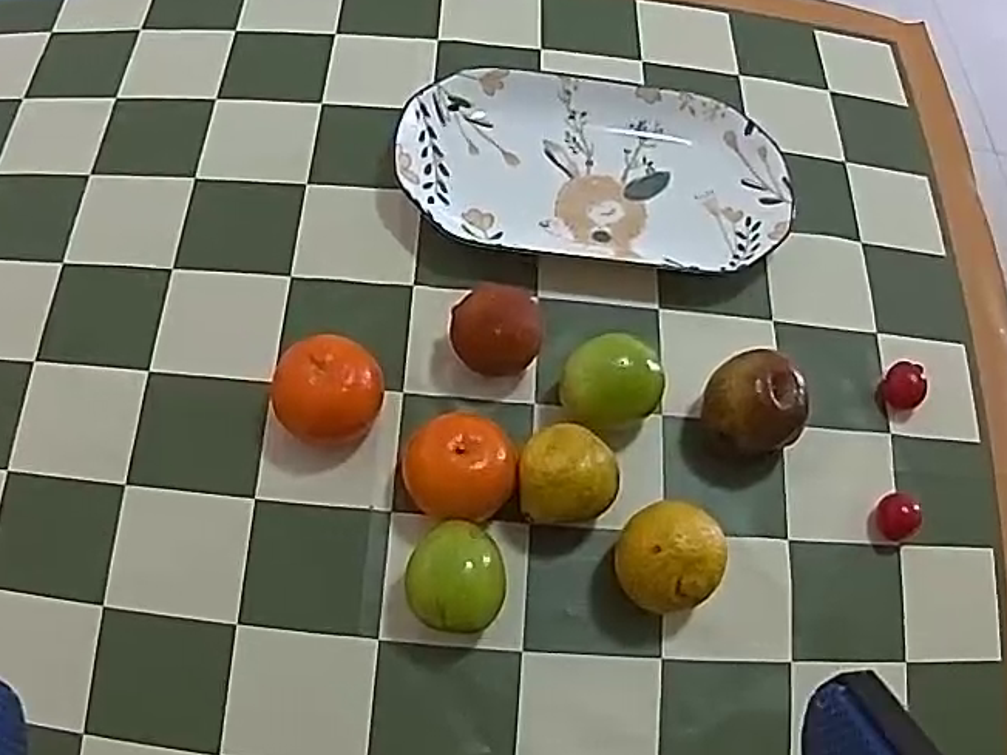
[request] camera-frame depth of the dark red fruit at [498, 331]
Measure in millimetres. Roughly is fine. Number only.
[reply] 548
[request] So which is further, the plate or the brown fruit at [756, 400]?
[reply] plate
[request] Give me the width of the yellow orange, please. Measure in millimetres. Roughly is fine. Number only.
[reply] 64
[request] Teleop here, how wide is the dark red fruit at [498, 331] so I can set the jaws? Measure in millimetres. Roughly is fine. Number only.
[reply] 56
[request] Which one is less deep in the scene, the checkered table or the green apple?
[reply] green apple
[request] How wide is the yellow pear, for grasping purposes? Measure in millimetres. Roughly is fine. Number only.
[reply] 58
